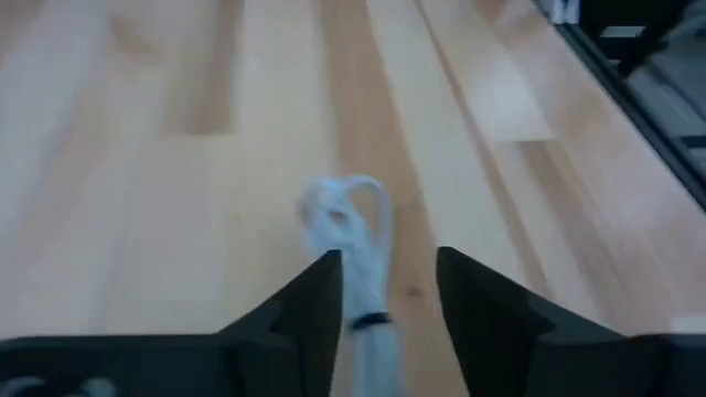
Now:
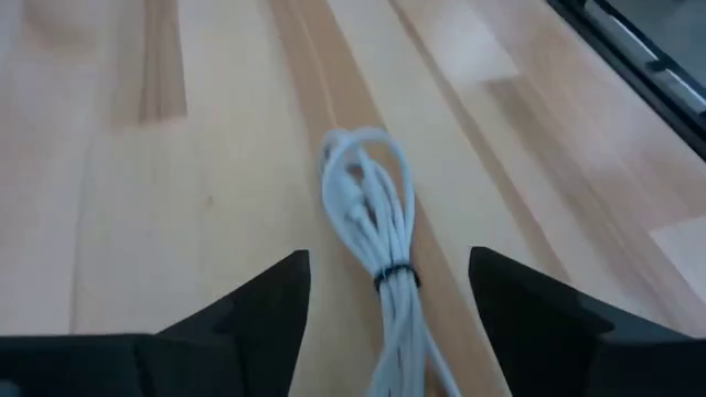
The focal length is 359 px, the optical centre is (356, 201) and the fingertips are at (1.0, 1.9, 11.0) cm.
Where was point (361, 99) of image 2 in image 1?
[393, 138]
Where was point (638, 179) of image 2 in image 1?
[655, 248]
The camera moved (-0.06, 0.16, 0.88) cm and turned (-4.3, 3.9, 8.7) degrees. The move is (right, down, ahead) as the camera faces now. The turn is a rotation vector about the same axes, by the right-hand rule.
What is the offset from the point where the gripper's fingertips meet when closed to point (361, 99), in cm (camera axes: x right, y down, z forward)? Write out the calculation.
Same point in image 1: (393, 138)
Lens distortion: small
With the camera's turn undone = (393, 138) rotated by (4.3, -3.9, -8.7) degrees = (357, 107)
Parallax in y = 107 − 99 = 8 px, too small to triangulate
Estimated depth ≈ 17.4 cm
Right of the camera = (x − centre x) × depth / focal length = (361 − 356) × 17.4 / 359 = 0.2 cm
Down from the camera = (y − centre y) × depth / focal length = (99 − 201) × 17.4 / 359 = -4.9 cm
From the fingertips = (right, down, depth) − fingertips = (0.2, -4.9, 17.4) − (1.0, 1.9, 11.0) = (-0.8, -6.8, 6.4) cm
If I closed now, would that point be between the fingertips? no
